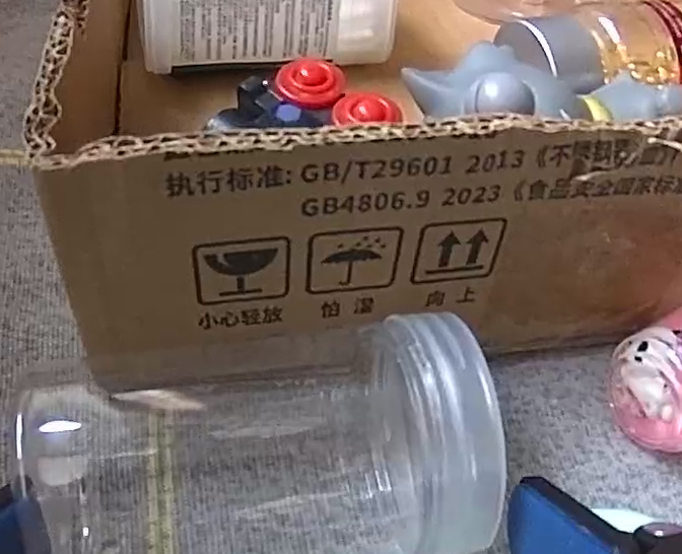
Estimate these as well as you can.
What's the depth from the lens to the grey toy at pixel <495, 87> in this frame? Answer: Somewhere near 178 mm.
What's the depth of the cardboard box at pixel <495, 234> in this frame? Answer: Somewhere near 167 mm.
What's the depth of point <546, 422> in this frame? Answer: Somewhere near 195 mm.
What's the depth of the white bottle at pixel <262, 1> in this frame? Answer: Somewhere near 227 mm.
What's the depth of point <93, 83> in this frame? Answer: Somewhere near 193 mm.
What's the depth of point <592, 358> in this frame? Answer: Somewhere near 211 mm.
